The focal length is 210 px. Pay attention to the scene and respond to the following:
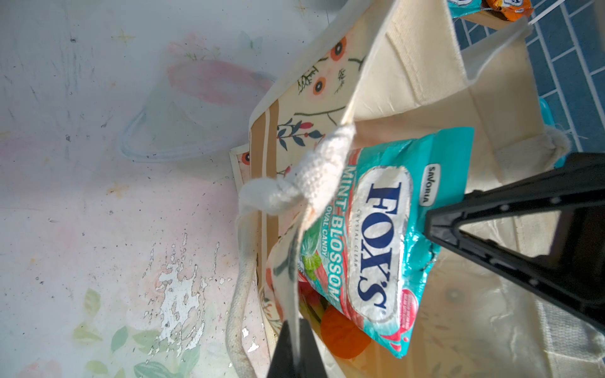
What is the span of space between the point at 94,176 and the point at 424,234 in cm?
38.4

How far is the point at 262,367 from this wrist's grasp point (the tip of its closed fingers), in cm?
28.9

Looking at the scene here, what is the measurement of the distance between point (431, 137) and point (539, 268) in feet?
0.26

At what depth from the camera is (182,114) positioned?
0.33 m

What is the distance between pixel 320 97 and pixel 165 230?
285mm

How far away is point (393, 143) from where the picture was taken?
0.15m

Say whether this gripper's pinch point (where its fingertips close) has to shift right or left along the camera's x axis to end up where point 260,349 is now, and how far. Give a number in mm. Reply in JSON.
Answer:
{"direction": "left", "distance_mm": 51}

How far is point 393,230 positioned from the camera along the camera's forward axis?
0.429 ft

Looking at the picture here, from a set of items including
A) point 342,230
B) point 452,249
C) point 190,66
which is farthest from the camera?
point 190,66

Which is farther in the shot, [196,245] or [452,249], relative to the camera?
[196,245]

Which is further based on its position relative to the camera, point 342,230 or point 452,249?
point 342,230

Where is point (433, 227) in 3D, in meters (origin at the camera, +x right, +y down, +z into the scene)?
(0.076, 0.011, 0.116)

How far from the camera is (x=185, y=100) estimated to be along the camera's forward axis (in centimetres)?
33.5

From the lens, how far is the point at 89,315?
10.34 inches

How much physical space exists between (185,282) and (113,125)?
9.12 inches

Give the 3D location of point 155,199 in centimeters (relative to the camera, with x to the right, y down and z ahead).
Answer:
(-20.0, -0.9, 30.5)

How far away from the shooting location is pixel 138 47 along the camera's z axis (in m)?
0.32

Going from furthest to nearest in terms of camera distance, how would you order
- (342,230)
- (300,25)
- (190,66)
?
(300,25) > (190,66) > (342,230)

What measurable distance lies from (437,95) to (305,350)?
0.17 meters

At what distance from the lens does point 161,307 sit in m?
0.29

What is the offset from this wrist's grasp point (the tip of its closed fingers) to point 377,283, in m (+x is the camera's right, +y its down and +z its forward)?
(0.054, -0.005, 0.041)

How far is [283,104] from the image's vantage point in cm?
15.5

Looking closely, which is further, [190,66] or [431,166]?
[190,66]

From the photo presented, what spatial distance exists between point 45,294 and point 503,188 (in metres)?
0.44

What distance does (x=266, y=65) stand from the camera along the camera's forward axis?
392mm

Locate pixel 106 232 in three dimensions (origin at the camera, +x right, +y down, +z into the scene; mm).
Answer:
(-249, 32, 280)

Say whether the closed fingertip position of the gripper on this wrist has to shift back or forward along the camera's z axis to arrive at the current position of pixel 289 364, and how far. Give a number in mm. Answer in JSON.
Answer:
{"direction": "back", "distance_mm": 26}
